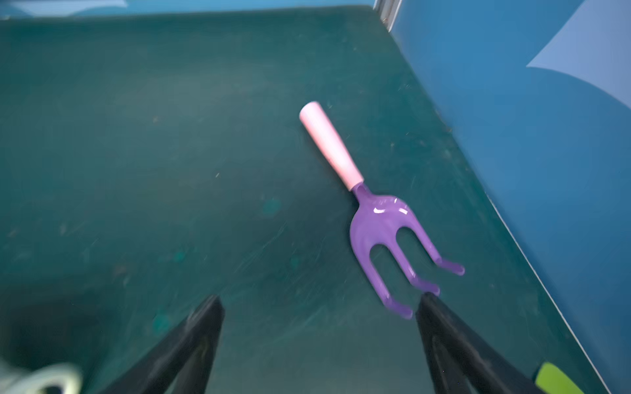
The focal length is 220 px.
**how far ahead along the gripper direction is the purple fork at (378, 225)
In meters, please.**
Approximately 0.118 meters.

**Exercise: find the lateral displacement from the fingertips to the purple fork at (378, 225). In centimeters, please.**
It comes to 6.1 centimeters to the right.

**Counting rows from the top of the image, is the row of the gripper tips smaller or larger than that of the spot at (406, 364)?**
The row number is smaller for the gripper tips.

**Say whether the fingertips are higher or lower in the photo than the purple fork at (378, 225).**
The fingertips are lower in the photo.

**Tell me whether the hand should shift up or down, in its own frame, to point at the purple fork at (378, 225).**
It's down.

